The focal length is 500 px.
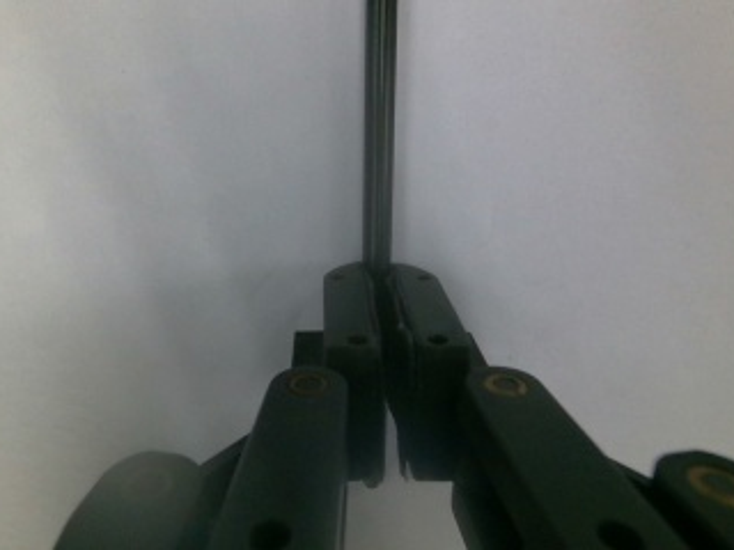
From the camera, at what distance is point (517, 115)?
10.0cm

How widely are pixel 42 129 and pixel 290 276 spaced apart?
6.0 cm

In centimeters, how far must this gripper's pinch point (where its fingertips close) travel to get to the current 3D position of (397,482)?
4.0

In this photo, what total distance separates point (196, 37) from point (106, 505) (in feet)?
0.278

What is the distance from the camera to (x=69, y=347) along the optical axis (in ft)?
0.359

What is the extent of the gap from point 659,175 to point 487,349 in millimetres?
49

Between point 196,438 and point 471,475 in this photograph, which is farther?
point 196,438

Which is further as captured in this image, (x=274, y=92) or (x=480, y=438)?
(x=274, y=92)

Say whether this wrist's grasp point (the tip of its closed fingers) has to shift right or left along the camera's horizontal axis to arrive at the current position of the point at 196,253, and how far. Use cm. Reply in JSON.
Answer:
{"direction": "left", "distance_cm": 3.8}

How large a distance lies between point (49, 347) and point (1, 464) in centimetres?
3.5

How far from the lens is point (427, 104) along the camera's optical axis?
0.326 feet

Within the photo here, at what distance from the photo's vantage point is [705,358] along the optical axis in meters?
0.112

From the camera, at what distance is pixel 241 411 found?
113 mm

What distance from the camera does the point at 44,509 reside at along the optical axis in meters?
0.119

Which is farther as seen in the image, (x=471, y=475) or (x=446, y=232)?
(x=446, y=232)

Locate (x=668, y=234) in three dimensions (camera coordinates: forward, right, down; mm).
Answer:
(106, 61, -8)

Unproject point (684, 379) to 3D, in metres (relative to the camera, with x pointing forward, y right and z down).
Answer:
(0.113, 0.069, 0.023)

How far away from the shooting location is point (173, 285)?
10.7 centimetres

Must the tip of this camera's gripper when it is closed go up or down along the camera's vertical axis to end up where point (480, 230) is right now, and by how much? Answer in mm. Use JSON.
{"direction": "up", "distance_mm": 18}

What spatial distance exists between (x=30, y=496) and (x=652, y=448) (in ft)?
0.490

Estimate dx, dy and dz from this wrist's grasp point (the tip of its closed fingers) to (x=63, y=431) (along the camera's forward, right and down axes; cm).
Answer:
(0.2, -7.4, 3.0)

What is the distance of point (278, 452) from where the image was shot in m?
0.054

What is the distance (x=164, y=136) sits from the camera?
100mm

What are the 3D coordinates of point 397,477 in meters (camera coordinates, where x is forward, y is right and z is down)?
(0.114, 0.007, 0.046)

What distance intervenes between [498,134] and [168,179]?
0.224 feet
